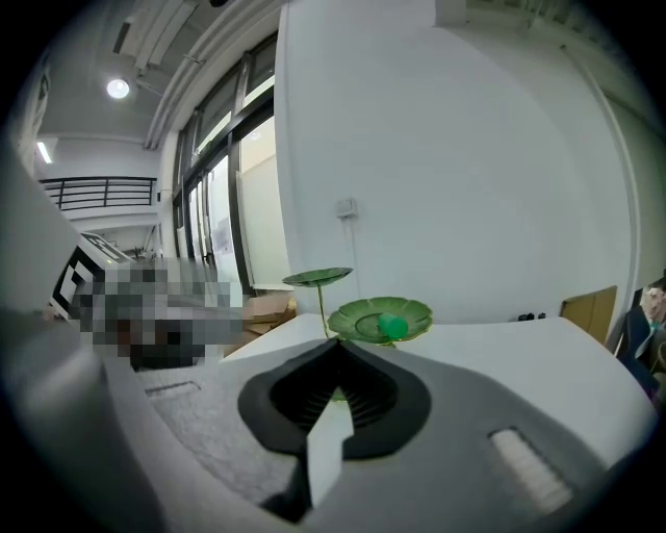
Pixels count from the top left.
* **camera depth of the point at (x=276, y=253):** 4.5 feet
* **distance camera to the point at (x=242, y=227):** 5.0 feet
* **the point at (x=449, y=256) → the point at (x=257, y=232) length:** 5.1 feet
